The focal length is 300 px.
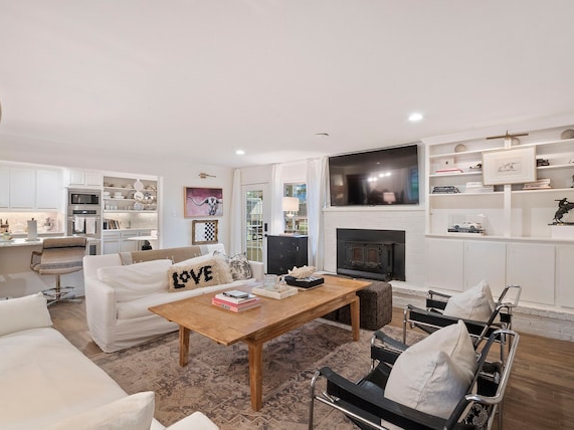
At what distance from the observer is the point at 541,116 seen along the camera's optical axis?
3253mm

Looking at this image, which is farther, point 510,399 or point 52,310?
point 52,310

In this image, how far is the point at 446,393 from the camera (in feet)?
3.68

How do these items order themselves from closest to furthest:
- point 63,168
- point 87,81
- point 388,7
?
point 388,7 → point 87,81 → point 63,168

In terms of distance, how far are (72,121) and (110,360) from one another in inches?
105

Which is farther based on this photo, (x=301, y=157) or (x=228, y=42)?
(x=301, y=157)

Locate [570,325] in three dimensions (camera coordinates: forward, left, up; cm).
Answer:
(309, -299, -116)

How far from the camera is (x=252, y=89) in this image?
265 cm

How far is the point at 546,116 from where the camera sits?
10.7ft

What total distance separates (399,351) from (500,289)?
268 cm

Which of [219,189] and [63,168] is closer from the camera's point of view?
[63,168]

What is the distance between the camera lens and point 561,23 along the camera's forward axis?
167 centimetres

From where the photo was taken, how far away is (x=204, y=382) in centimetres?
229

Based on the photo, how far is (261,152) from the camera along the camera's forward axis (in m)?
5.24

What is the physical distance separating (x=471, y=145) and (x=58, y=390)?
4.79 meters

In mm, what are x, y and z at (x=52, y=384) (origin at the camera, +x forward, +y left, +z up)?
(1527, 1151, -833)

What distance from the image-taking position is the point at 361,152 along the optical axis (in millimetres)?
5086

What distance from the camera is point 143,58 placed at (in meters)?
2.13

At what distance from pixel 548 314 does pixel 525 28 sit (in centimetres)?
301

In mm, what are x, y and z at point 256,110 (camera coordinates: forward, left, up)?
(3140, 309, 1088)

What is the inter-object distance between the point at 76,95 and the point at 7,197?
9.75 ft

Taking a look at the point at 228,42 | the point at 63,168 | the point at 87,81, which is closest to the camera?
the point at 228,42

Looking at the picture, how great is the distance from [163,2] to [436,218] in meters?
4.19
